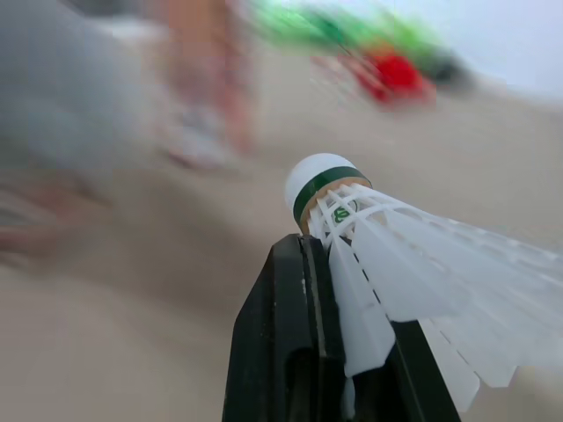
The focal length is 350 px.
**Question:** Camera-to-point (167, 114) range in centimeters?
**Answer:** Approximately 28.6 centimeters

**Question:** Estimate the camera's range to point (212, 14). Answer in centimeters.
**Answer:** Approximately 23.7 centimeters

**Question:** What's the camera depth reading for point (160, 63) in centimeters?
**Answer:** Approximately 26.1 centimeters

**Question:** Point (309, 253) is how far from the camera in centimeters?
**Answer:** Approximately 7.4 centimeters

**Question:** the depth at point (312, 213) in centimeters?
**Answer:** Approximately 9.8 centimeters

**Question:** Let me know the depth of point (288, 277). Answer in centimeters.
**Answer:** Approximately 6.7 centimeters

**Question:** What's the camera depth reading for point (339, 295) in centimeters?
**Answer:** Approximately 6.6 centimeters

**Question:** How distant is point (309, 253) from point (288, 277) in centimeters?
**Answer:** Approximately 0.9 centimeters

